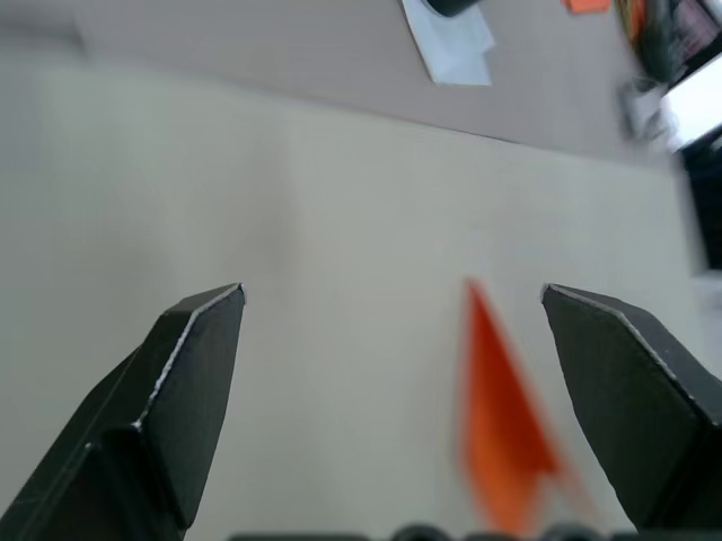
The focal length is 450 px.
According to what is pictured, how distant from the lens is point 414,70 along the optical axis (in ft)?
0.765

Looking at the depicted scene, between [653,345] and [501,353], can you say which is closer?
[653,345]

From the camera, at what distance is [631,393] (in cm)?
7.0

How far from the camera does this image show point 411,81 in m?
0.229

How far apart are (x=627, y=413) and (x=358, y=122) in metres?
0.162

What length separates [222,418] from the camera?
87mm

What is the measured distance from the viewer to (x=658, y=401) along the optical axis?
0.064 metres

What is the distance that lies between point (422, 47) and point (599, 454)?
0.725ft

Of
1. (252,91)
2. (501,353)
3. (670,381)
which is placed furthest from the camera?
(501,353)

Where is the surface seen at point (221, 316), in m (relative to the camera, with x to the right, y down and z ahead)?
(-0.027, 0.009, 0.088)

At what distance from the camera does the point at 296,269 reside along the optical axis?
0.161 m

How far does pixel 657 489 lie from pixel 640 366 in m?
0.018

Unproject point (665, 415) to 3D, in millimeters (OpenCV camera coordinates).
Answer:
(44, 21, 63)

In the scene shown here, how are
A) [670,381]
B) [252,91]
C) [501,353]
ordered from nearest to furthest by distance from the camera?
[670,381] < [252,91] < [501,353]

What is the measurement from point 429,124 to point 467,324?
0.105 metres

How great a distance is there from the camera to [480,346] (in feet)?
0.737

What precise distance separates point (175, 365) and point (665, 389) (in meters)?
0.072

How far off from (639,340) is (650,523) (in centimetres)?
2.8

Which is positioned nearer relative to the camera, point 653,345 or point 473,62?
point 653,345

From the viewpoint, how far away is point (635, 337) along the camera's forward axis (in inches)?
2.77

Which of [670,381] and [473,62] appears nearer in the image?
[670,381]

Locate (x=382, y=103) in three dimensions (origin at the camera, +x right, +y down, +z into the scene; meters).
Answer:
(0.011, -0.080, 0.212)

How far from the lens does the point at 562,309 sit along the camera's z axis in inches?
3.74
